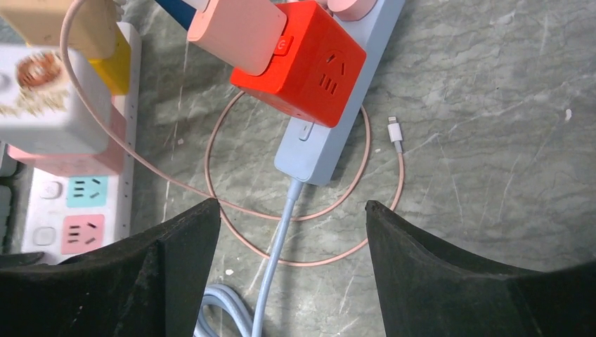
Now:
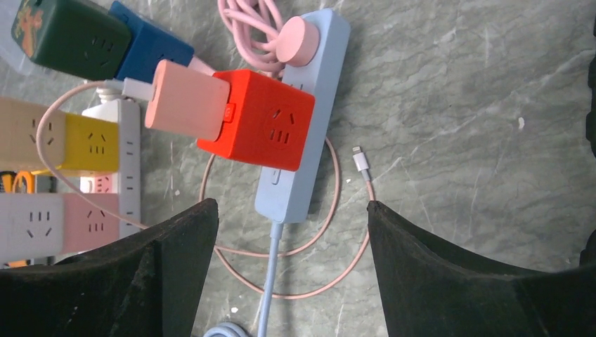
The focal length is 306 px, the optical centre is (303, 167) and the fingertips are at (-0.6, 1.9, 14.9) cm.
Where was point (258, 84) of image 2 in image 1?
[320, 20]
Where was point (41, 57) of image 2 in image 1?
out of view
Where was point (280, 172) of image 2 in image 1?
[312, 128]
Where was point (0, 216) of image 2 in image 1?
out of view
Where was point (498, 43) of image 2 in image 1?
[557, 32]
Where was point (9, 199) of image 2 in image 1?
out of view
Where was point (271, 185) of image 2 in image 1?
[299, 141]
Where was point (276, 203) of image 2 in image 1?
[302, 160]
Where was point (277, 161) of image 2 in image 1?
[320, 111]
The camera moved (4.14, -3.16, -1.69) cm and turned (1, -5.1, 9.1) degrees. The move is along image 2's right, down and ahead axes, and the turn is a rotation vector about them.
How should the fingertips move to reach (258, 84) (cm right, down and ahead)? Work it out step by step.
Match in image 1: (320, 20)
Lens distortion: small
Without the rotation = (320, 20) rotated by (-1, 5.1, -9.1) degrees = (324, 23)
Disparity in x = 324 - 258 = 66 px
Pixels from centre = 324 - 303 = 21 px
Depth = (focal length · move right - pixels from centre · move ahead) / disparity = (306 · 4.14 - 21 · (-1.69)) / 66 = (1266.84 - (-35.49)) / 66 = 1302.33 / 66 = 19.7 cm
Right of the camera = (x - centre x) · depth / focal length = (258 - 303) · 19.7 / 306 = -2.9 cm
Down from the camera = (y - centre y) · depth / focal length = (84 - 167) · 19.7 / 306 = -5.3 cm
From the fingertips = (right, down, depth) - fingertips = (-2.9, -5.3, 19.7) - (-0.6, 1.9, 14.9) = (-2.3, -7.2, 4.8) cm
If I closed now, would that point be between the fingertips? no
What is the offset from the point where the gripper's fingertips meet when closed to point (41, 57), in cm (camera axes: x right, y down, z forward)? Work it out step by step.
Match in image 1: out of view, so can't triangulate
Depth by eye ≈ 22.7 cm
Right of the camera ≈ -19.7 cm
Down from the camera ≈ -8.2 cm
From the fingertips = (right, down, depth) - fingertips = (-19.7, -8.2, 22.7) - (-0.6, 1.9, 14.9) = (-19.1, -10.1, 7.8) cm
If I closed now, would that point be between the fingertips? no
